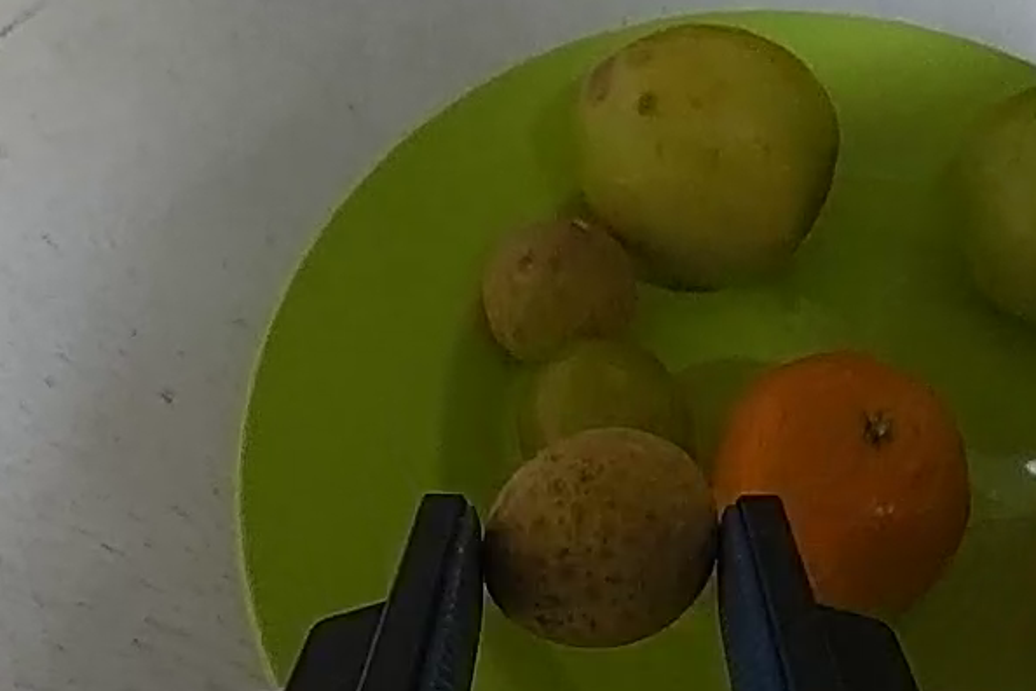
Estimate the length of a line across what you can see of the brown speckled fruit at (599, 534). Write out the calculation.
Real span ≈ 2.5 cm
Endpoints: (599, 430), (599, 646)
Span in the image = 646 - 430 = 216 px
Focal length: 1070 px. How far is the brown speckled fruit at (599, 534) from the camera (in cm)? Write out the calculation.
Depth = focal length · real span / span in the image = 1070 · 2.5 / 216 = 12.4 cm
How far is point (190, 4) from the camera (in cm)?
28.1
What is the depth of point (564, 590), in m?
0.114
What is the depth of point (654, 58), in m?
0.190
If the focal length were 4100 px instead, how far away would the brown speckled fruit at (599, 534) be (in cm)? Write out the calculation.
Depth = focal length · real span / span in the image = 4100 · 2.5 / 216 = 47.5 cm
